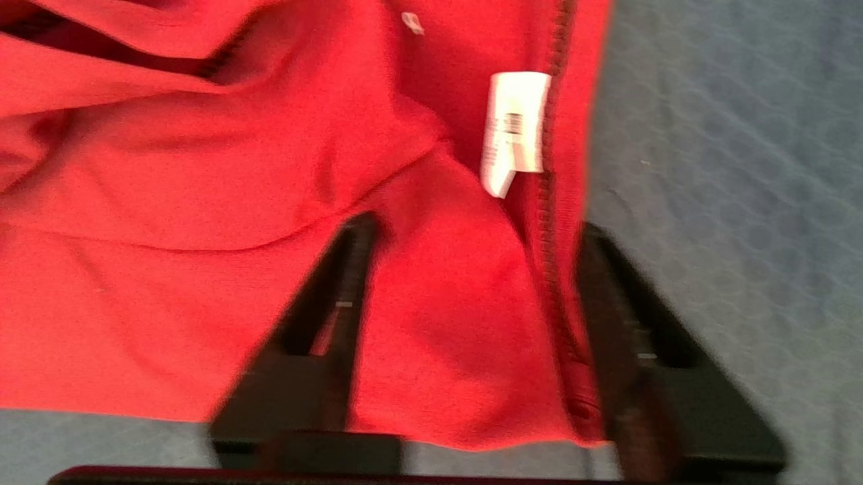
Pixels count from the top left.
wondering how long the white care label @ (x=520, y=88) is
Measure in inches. It measures roughly 1.1 inches.
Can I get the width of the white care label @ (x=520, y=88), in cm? roughly 1.5 centimeters
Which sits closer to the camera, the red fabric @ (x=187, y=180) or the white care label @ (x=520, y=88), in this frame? The white care label is nearer.
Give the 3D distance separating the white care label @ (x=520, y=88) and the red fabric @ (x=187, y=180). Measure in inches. I get 4.2 inches.
